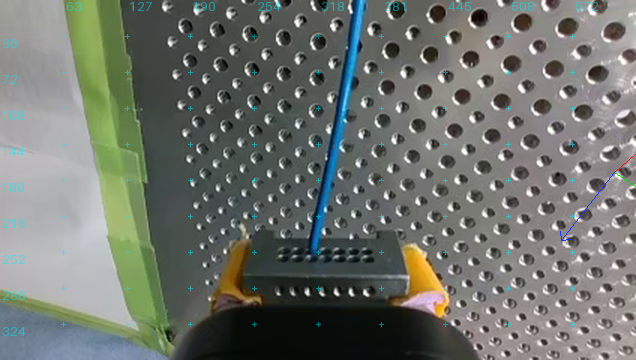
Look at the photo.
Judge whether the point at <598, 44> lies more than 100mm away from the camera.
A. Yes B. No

A

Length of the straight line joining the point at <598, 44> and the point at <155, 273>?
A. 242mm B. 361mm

B

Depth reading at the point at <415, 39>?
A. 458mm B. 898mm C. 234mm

C

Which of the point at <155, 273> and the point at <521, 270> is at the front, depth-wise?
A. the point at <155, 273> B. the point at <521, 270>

B

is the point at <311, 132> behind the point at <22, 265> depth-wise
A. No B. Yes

A

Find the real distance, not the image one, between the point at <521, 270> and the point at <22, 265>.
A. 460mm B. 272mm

A

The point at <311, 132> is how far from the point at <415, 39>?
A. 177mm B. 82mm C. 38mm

B

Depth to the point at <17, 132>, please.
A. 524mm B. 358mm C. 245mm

B

